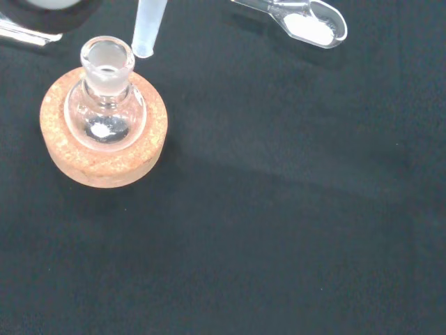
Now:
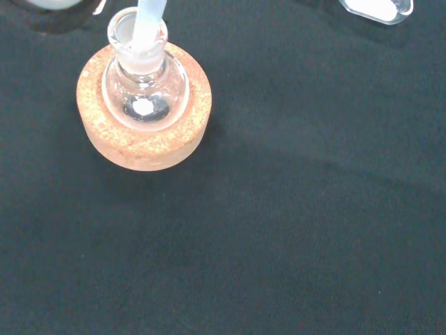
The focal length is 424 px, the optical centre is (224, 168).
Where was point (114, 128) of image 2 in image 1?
[76, 149]
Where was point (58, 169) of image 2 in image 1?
[23, 189]
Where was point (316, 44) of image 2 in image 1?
[262, 67]
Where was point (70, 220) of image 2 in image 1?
[35, 236]
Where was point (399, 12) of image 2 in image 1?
[335, 38]
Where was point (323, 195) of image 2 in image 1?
[271, 204]
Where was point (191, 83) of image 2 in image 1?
[148, 106]
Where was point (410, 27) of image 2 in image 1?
[344, 51]
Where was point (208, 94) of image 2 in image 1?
[164, 116]
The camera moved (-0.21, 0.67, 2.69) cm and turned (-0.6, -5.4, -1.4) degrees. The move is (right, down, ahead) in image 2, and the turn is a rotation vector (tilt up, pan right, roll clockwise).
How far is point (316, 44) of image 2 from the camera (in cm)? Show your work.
In image 1: (262, 67)
Lens distortion: small
Corrected for the turn = (262, 67) rotated by (0.6, 5.4, 1.4) degrees = (305, 62)
Disparity in y = 62 - 44 = 18 px
Pixels from centre = 62 - 168 = -106 px
Depth = (focal length · move down - pixels from centre · move ahead) / disparity = (424 · 0.67 - (-106) · 2.69) / 18 = (284.08 - (-285.14)) / 18 = 569.22 / 18 = 31.6 cm
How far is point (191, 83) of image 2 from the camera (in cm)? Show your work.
In image 1: (148, 106)
Lens distortion: small
Corrected for the turn = (148, 106) rotated by (0.6, 5.4, 1.4) degrees = (190, 101)
Disparity in y = 101 - 83 = 18 px
Pixels from centre = 101 - 168 = -67 px
Depth = (focal length · move down - pixels from centre · move ahead) / disparity = (424 · 0.67 - (-67) · 2.69) / 18 = (284.08 - (-180.23)) / 18 = 464.31 / 18 = 25.8 cm
